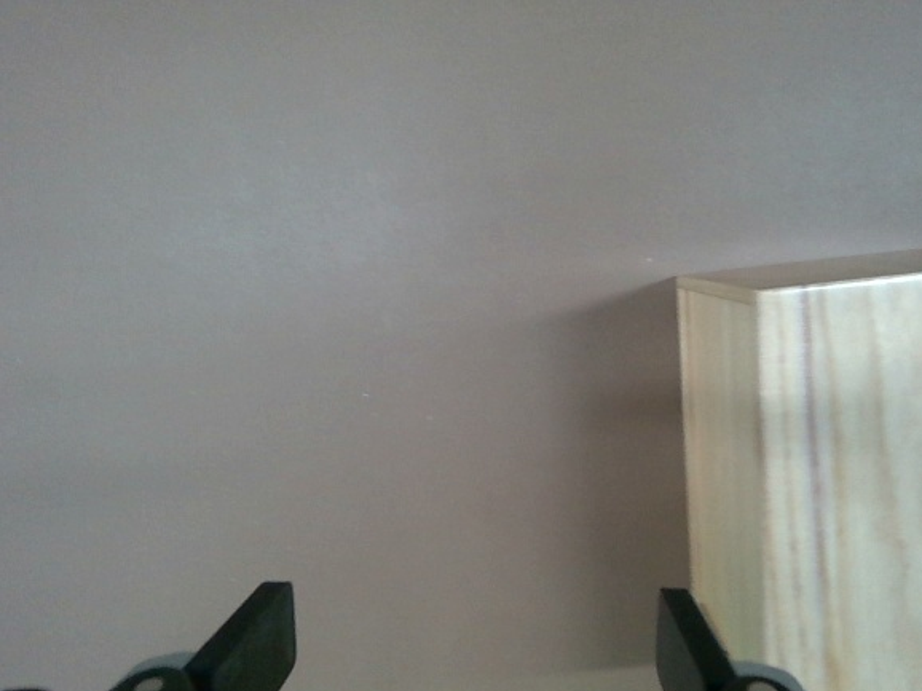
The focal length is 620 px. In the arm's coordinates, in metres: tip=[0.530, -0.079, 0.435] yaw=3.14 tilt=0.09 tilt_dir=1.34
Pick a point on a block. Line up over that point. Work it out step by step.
Block: pixel (852, 383)
Where the gripper would land: (514, 373)
Gap right in the image ≈ 0.216 m
Gap up in the image ≈ 0.021 m
Image right, in the arm's axes = (cos(yaw), sin(yaw)) = (cos(3.14), sin(3.14)) = (-1.000, 0.002)
Image up, in the arm's axes = (-sin(yaw), cos(yaw)) = (-0.002, -1.000)
Move = gap right × image right + gap up × image up = 0.216 × (-1.000, 0.002) + 0.021 × (-0.002, -1.000) = (-0.216, -0.021) m
Goal = tip + move = (0.530, -0.079) + (-0.216, -0.021) = (0.314, -0.100) m
Distance to move = √((-0.216)² + (-0.021)²) = 0.217 m
Lined up to begin with (within 0.02 m)? 0.217 ≥ 0.02, so no
